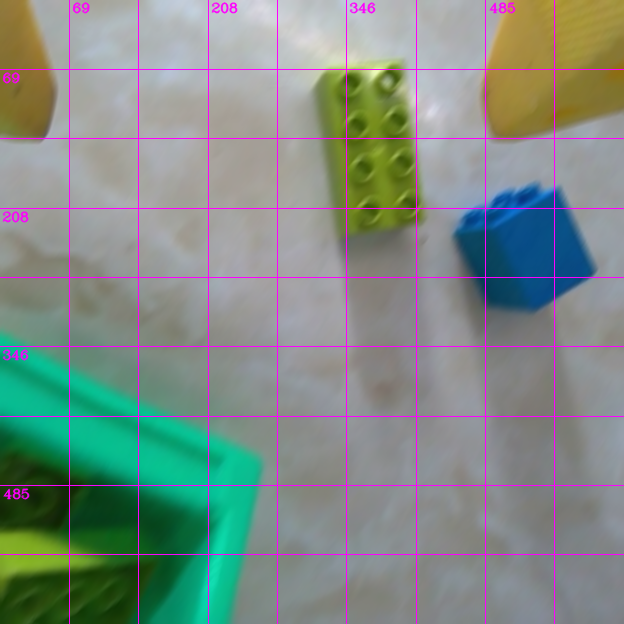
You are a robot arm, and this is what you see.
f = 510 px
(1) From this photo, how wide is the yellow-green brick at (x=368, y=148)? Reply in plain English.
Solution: It's about 0.034 metres across.
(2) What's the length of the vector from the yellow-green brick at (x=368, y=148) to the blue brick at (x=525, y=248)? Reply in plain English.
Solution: It's about 0.072 metres.
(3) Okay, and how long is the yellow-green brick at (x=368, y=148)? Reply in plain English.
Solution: I'd say 0.063 metres.
